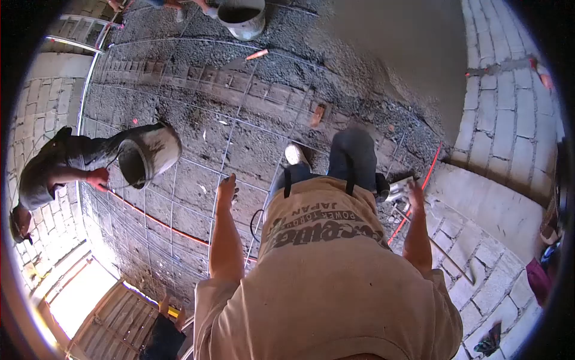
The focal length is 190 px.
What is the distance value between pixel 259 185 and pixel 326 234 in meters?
1.125

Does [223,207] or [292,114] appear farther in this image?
[292,114]

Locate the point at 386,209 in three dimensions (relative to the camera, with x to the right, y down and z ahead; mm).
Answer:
(832, 214, 1405)

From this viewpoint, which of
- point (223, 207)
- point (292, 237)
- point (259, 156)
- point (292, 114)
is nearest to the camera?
point (292, 237)

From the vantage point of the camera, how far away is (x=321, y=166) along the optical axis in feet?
4.341

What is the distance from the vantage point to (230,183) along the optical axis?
615 mm

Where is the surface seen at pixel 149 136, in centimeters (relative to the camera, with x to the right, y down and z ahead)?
(-76.1, -25.9, 77.2)

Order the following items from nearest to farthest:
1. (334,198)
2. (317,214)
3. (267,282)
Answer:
1. (267,282)
2. (317,214)
3. (334,198)

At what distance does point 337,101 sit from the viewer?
45.52 inches

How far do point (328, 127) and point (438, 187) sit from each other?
1.041m

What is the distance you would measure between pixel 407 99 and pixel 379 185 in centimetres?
100.2

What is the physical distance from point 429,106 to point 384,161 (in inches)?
24.24

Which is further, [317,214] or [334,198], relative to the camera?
[334,198]

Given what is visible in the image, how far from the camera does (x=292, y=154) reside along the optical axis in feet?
4.091

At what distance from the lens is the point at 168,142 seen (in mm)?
944

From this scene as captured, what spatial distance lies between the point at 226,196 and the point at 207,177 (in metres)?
0.925

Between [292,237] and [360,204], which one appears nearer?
[292,237]

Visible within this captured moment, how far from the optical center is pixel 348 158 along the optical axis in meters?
0.526

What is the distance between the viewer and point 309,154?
1318 mm

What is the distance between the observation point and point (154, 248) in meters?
1.578

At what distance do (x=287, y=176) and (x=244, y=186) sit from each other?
2.952 ft

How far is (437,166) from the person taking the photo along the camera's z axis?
1.151 m

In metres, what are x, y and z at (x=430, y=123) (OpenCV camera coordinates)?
(1.139, -0.486, 1.090)
